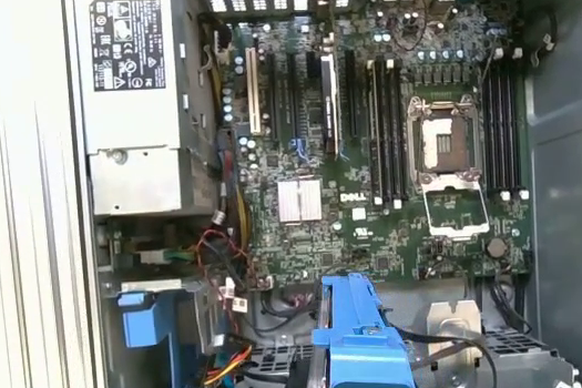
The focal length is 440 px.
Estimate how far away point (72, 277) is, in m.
0.313
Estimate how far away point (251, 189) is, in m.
0.461
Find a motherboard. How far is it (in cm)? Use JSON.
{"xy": [374, 119], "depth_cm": 46.0}
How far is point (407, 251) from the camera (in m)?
0.471
